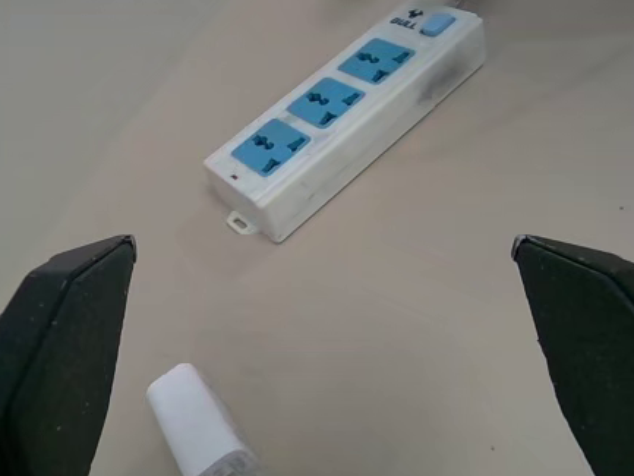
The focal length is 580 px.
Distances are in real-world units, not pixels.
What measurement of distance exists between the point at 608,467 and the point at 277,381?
183 millimetres

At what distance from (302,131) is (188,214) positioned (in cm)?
8.4

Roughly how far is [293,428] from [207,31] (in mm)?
335

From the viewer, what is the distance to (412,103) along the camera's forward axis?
32.0 cm

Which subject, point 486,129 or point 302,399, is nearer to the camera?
point 302,399

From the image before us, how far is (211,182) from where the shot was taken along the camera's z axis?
0.312 m

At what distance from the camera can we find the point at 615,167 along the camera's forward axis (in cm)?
28.0

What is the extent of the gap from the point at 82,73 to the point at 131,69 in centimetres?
5.1

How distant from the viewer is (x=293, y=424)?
241mm

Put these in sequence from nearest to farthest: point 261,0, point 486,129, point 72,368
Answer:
point 72,368
point 486,129
point 261,0

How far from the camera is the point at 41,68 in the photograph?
493mm

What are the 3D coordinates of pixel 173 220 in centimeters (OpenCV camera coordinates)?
(-8.4, -1.0, 33.1)

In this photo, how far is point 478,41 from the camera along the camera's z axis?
333 mm

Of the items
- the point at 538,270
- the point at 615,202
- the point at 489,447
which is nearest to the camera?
the point at 538,270

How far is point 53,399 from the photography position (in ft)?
0.217

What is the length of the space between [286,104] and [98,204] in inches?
5.39

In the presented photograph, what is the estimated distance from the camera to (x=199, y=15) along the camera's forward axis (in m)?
0.473

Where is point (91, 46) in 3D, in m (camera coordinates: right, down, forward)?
(-0.200, -0.171, 0.491)

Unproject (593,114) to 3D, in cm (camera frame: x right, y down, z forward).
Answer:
(14.1, -6.3, 30.3)

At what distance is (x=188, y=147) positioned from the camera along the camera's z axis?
14.52 inches

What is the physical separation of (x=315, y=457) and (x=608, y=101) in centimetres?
23.0

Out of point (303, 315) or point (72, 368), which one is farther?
point (303, 315)

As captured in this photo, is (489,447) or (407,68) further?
(407,68)
